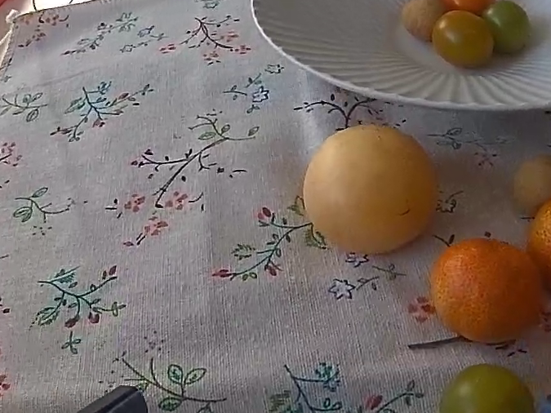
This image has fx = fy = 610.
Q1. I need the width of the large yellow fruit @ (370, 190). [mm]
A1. Maybe 49 millimeters.

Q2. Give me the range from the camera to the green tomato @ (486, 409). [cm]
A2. I'd say 16.7 centimeters.

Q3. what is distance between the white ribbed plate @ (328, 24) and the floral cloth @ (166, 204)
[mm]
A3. Looks like 126 millimeters.

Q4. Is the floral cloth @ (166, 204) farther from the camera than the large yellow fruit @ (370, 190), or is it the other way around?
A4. The floral cloth is more distant.

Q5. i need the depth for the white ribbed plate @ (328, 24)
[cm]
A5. 29.5 centimeters.

